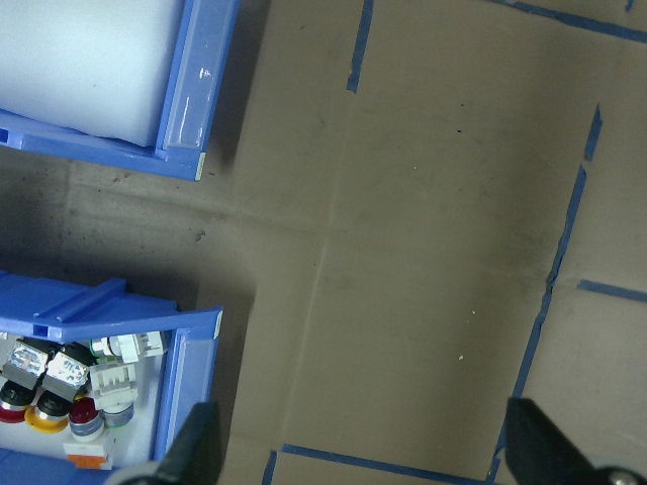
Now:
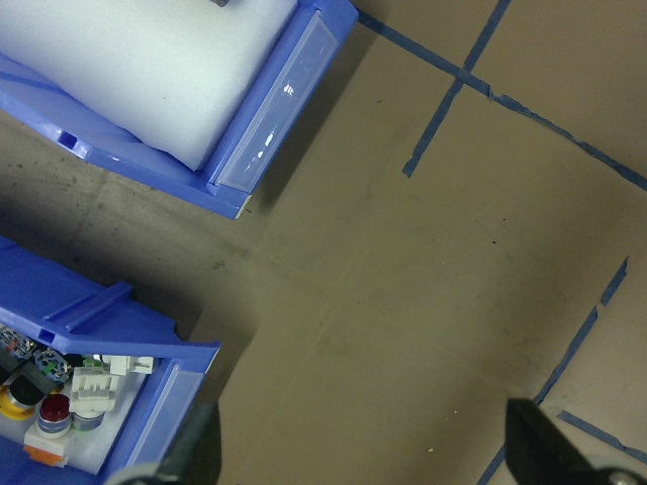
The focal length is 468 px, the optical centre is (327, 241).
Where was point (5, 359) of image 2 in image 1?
[24, 378]
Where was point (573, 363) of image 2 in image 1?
[577, 228]
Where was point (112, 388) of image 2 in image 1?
[132, 378]
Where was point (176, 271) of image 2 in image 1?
[162, 253]
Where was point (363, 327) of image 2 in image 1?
[357, 255]
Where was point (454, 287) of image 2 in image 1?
[434, 188]
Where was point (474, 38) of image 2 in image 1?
out of view
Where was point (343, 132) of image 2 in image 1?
[277, 69]
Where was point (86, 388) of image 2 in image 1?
[106, 384]
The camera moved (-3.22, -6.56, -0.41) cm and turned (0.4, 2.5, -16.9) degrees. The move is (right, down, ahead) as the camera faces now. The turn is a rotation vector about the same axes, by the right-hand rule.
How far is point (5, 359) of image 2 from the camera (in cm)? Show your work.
Match in image 1: (24, 378)
Lens distortion: small
Without the rotation = (24, 378) rotated by (-0.4, -2.5, 16.9) degrees = (-35, 286)
Shift in y = 286 - 359 = -73 px
Pixels from centre = 286 - 241 = 45 px
Depth = (focal length · move down - pixels from centre · move ahead) / shift = (468 · (-6.56) - 45 · (-0.41)) / (-73) = (-3070.08 - (-18.45)) / (-73) = -3051.63 / (-73) = 41.8 cm
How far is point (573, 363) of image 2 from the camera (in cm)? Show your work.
Match in image 1: (577, 228)
Lens distortion: small
Without the rotation = (577, 228) rotated by (-0.4, -2.5, 16.9) degrees = (544, 300)
Shift in y = 300 - 363 = -63 px
Pixels from centre = 300 - 241 = 59 px
Depth = (focal length · move down - pixels from centre · move ahead) / shift = (468 · (-6.56) - 59 · (-0.41)) / (-63) = (-3070.08 - (-24.19)) / (-63) = -3045.89 / (-63) = 48.3 cm
